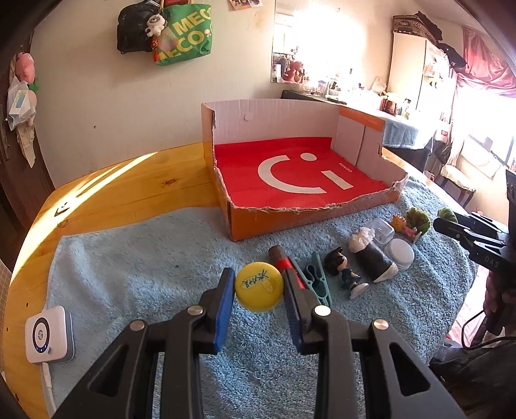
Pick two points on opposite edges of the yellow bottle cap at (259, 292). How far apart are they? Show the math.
Actual size ≈ 3.0 cm
Edges: (259, 261), (259, 312)
Size in pixels = 312 - 261 = 51 px
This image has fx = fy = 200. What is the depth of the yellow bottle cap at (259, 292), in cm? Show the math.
Distance = focal length × actual size / size in pixels = 200 × 3.0 / 51 = 11.8 cm
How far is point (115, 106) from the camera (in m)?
0.807
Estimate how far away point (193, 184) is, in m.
0.289
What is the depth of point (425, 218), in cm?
20.2
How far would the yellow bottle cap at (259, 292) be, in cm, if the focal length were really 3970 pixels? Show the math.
Distance = focal length × actual size / size in pixels = 3970 × 3.0 / 51 = 233.5 cm
